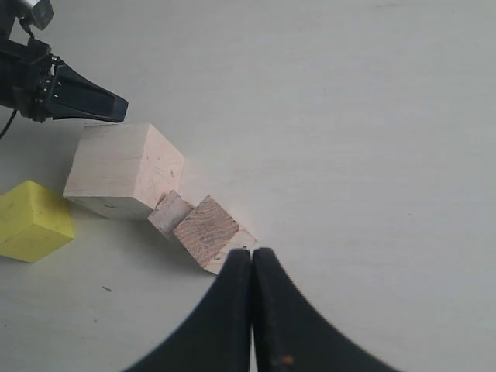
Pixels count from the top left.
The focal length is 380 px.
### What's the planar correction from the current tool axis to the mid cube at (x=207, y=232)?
Left 1.4 inches / down 3.8 inches

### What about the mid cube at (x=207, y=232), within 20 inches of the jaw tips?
Yes

